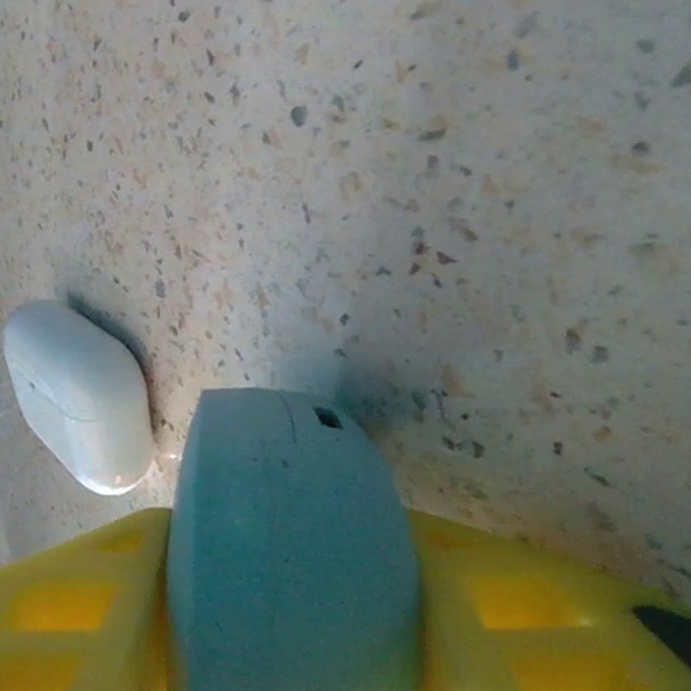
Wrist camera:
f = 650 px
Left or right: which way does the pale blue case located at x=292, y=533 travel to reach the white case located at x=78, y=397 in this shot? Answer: Left
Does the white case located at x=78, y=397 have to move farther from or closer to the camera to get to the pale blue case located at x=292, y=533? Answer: Closer
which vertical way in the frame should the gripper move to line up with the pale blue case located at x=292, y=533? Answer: Up
